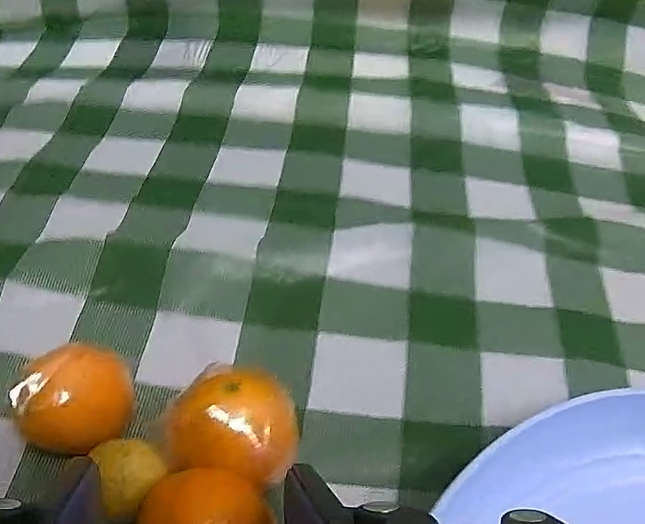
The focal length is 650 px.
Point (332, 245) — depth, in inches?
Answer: approx. 10.8 inches
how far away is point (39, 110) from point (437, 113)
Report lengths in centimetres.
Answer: approx. 22.0 centimetres
